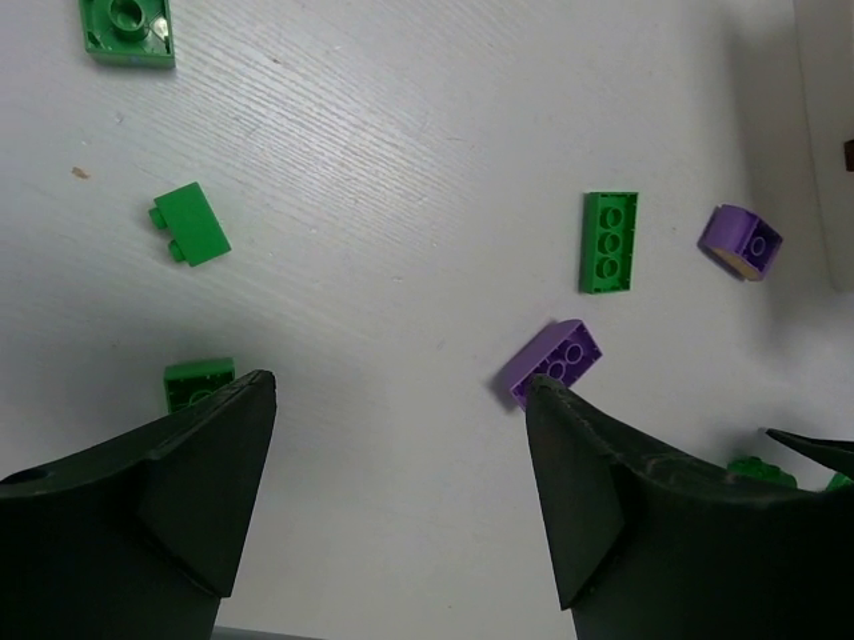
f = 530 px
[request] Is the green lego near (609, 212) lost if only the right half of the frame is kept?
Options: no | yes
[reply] no
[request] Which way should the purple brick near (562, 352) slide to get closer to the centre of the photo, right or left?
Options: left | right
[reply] left
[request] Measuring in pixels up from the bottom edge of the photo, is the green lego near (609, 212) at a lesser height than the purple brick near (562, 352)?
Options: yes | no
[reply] no
